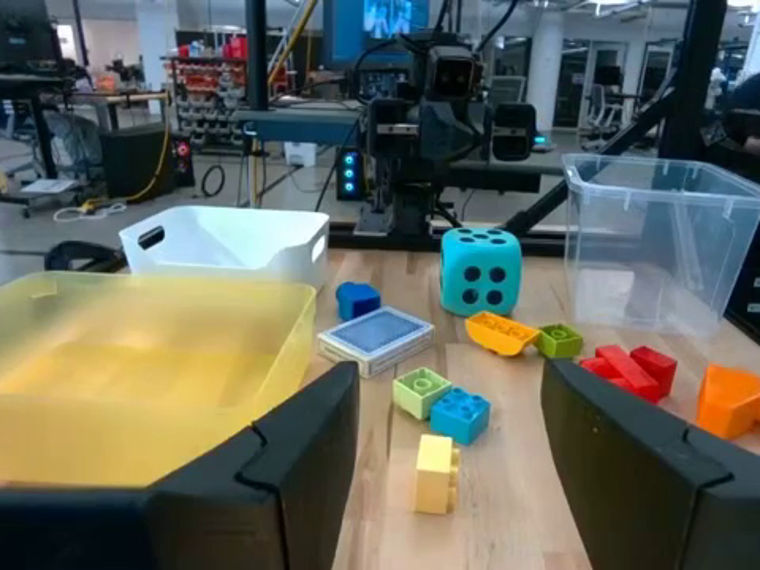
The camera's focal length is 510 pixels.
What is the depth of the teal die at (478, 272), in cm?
52.3
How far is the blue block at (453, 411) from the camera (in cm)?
35.9
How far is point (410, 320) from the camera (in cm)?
49.8
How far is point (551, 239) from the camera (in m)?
0.784
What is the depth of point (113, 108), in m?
4.352
